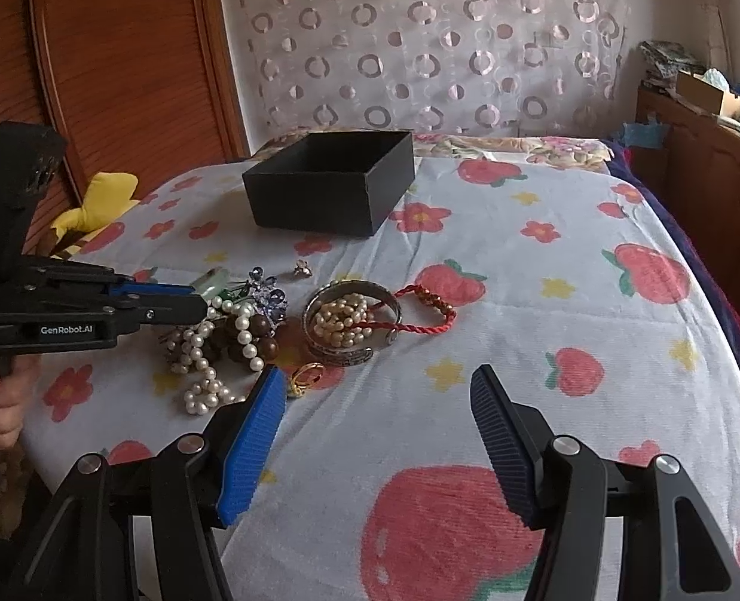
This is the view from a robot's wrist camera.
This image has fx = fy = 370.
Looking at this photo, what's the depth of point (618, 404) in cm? Roughly 15.7 centimeters.
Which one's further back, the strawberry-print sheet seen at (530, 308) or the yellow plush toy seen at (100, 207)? The yellow plush toy.
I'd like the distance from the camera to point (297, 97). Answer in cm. Roughly 200.5 centimeters.
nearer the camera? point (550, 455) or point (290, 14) Point (550, 455).
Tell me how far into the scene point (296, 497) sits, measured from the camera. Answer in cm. Roughly 14.7 centimeters.
